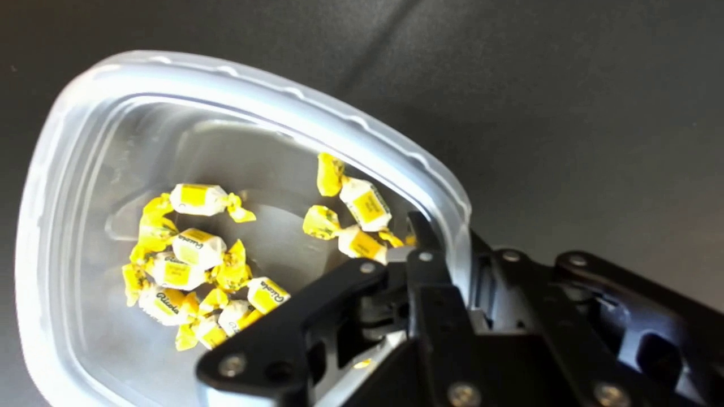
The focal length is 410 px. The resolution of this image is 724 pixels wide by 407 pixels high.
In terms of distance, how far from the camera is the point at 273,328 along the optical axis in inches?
3.73

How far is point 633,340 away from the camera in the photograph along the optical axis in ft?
0.340

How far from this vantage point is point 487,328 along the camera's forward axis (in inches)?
4.69

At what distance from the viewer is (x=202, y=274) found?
0.201 meters

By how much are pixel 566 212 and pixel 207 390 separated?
0.186 m

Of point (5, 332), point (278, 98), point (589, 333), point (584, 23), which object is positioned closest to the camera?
point (589, 333)

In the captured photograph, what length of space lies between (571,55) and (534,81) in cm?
1.9

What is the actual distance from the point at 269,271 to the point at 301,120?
3.50 inches

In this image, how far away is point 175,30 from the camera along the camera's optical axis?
0.649 feet

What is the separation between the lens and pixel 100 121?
173mm

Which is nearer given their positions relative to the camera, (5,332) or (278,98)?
(278,98)

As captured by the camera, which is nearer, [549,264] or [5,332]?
[549,264]

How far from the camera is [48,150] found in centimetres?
17.1

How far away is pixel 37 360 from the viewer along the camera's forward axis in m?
0.190

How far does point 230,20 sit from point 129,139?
7.2 cm

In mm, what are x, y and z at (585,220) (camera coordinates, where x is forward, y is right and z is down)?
(208, 110, 8)

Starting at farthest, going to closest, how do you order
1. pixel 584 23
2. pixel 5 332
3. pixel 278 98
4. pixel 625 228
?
pixel 5 332
pixel 625 228
pixel 584 23
pixel 278 98

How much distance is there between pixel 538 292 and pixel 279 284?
0.454 feet

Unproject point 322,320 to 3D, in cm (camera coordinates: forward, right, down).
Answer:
(9.9, -1.0, 2.8)

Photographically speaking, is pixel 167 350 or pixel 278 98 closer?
pixel 278 98

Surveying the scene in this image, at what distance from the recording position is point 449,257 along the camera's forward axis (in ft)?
0.466

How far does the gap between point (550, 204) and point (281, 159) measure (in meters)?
0.133

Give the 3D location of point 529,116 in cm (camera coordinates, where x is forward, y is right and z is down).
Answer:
(19.6, 7.8, -4.2)
